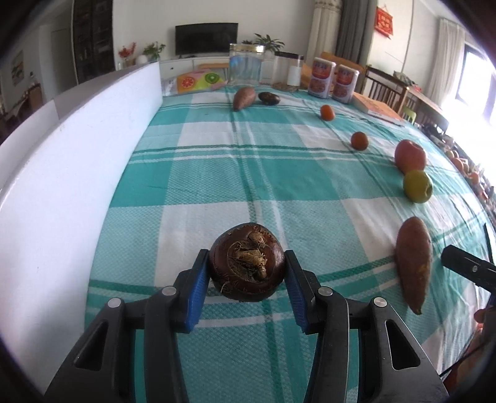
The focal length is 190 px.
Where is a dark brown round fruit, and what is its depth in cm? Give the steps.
Pixel: (247, 256)
Endpoints: (208, 262), (284, 262)
Span in the image = 284 - 208 = 76 px
Physical span: about 4.3 cm
Depth = focal length * physical span / span in the image = 190 * 4.3 / 76 = 10.8 cm
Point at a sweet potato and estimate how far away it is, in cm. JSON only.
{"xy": [245, 95], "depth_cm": 31.3}
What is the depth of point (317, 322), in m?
0.062
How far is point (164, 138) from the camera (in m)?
0.243
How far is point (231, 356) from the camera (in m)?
0.092
